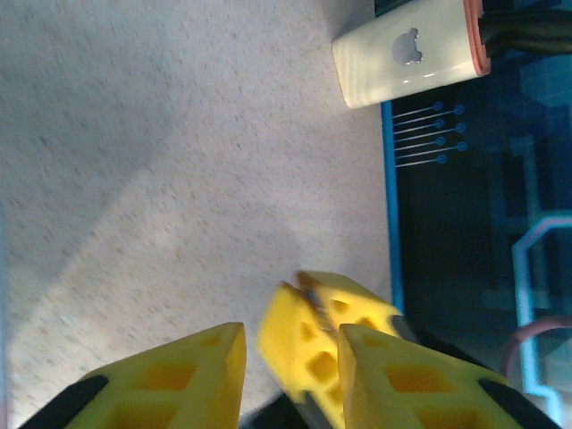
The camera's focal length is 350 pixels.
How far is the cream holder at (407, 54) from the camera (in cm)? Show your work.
Actual size ≈ 20.5 cm
Opposite edges: (337, 66), (477, 30)
Size in the image = √((477 − 337)² + (66 − 30)²) = 145 px
Distance = focal length × actual size / size in the image = 350 × 20.5 / 145 = 49.5 cm
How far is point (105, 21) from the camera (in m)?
0.284
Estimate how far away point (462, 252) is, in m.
0.659
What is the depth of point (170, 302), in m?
0.309
